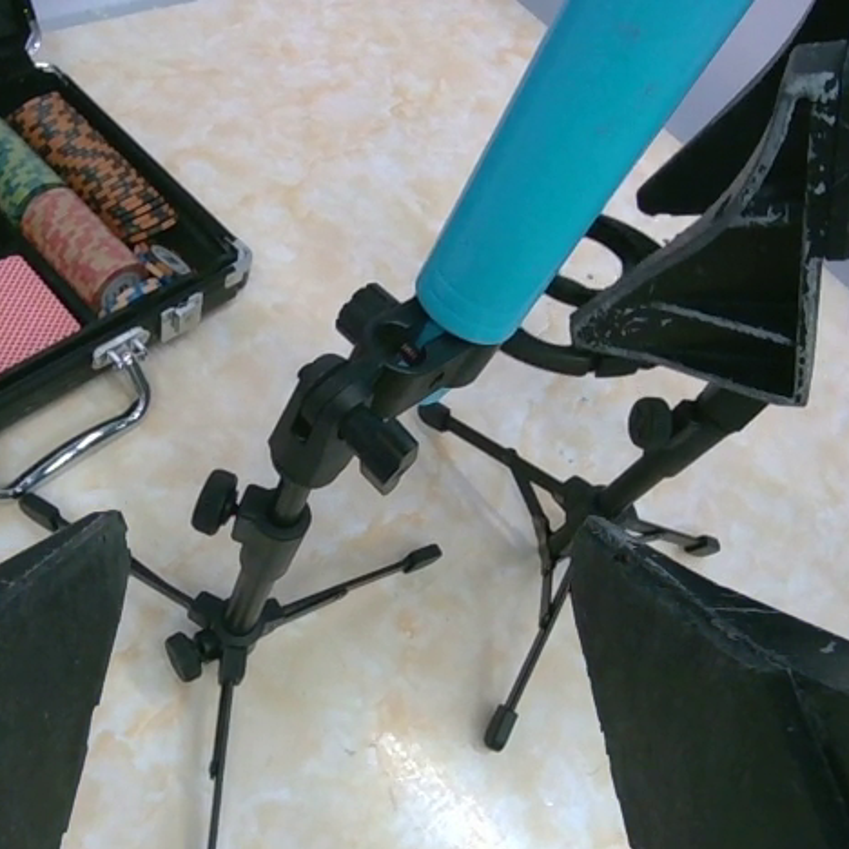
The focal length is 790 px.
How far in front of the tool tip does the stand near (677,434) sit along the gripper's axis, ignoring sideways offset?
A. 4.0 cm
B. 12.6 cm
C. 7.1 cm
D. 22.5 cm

B. 12.6 cm

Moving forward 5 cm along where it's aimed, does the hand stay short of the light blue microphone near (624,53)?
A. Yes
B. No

A. Yes

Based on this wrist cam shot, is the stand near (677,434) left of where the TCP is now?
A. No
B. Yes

A. No

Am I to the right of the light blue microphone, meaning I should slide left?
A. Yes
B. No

B. No

